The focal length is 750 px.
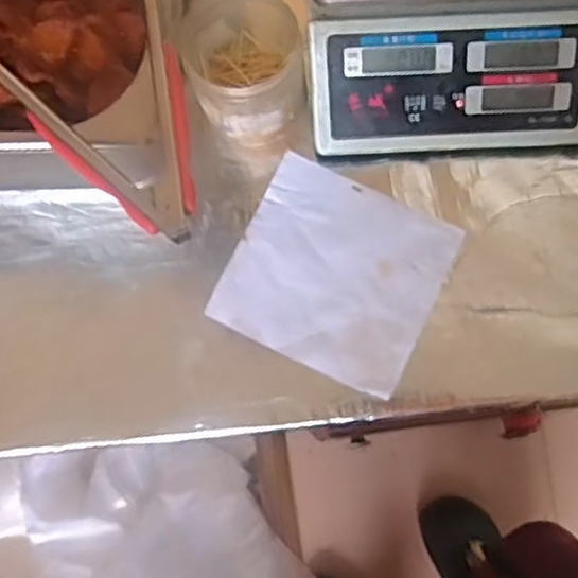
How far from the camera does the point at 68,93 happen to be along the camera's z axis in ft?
1.495

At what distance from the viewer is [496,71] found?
1.701 ft

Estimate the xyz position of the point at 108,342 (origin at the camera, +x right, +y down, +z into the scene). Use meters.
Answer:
(-0.131, 0.037, 0.565)

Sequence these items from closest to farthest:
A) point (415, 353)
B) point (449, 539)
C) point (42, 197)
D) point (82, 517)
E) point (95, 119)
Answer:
point (95, 119), point (415, 353), point (42, 197), point (82, 517), point (449, 539)

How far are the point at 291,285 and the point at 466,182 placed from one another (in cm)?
15.4

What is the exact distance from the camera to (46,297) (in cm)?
57.4

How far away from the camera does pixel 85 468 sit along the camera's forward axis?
2.242 feet

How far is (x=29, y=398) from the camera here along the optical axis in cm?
56.2

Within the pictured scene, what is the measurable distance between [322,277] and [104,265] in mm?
165

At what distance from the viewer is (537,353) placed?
0.529 m

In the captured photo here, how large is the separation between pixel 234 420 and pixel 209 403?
0.022 metres

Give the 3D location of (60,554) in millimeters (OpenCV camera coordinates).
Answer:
(-190, 220, 666)

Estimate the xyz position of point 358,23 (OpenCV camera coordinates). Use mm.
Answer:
(49, -184, 504)

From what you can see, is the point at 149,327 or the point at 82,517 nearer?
the point at 149,327

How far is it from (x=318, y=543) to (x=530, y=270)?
828 millimetres

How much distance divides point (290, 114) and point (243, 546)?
0.330 m

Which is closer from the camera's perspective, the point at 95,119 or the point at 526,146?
the point at 95,119

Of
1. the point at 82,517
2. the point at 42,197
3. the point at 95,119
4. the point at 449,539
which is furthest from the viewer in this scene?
the point at 449,539

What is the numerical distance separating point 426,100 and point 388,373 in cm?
19.9

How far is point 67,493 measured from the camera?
26.54 inches

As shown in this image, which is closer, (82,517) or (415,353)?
(415,353)

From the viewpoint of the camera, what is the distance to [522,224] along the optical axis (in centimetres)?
55.0

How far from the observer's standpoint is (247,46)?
573mm
